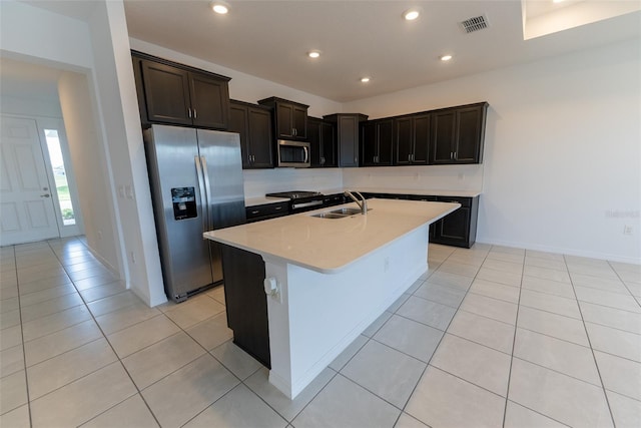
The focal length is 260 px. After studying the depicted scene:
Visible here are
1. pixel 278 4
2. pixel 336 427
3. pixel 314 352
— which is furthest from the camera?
pixel 278 4

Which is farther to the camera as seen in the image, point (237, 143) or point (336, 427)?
point (237, 143)

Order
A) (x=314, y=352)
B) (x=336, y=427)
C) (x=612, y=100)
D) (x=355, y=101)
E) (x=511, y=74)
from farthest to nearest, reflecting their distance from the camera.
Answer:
(x=355, y=101) > (x=511, y=74) > (x=612, y=100) > (x=314, y=352) > (x=336, y=427)

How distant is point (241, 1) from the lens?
2.13 metres

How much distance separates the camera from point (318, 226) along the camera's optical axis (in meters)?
1.98

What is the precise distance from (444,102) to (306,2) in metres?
3.09

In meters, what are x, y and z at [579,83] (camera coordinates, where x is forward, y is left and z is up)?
(3.31, -3.33, 1.68)

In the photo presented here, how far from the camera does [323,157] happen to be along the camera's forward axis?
15.7 ft

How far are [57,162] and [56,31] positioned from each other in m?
4.10

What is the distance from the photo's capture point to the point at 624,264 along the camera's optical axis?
3.25m

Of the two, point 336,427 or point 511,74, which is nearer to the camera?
point 336,427

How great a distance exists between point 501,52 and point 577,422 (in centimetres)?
376

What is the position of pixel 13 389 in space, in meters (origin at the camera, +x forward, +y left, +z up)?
(1.58, 1.88, -1.07)

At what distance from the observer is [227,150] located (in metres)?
2.79

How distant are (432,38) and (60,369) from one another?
170 inches

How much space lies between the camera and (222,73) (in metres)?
3.58

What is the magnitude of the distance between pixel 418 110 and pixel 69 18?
4605 mm

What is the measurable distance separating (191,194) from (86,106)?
1.73m

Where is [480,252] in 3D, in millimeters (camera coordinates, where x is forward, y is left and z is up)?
(3854, -2391, -570)

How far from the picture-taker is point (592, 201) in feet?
11.2

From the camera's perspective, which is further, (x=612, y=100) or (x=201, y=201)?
(x=612, y=100)

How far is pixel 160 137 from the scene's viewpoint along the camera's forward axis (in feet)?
7.46

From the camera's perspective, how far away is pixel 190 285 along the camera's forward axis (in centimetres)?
262
